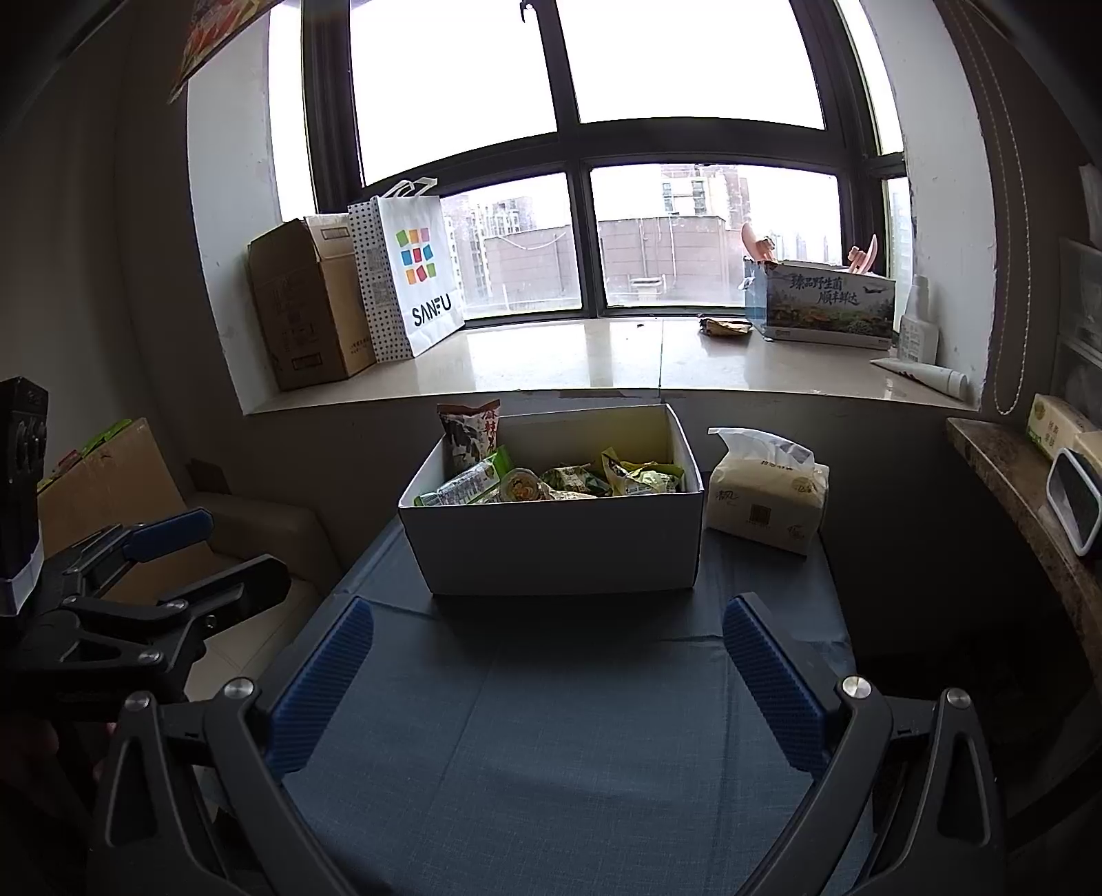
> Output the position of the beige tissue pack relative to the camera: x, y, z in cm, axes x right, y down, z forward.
(24.1, 1.7, 41.1)
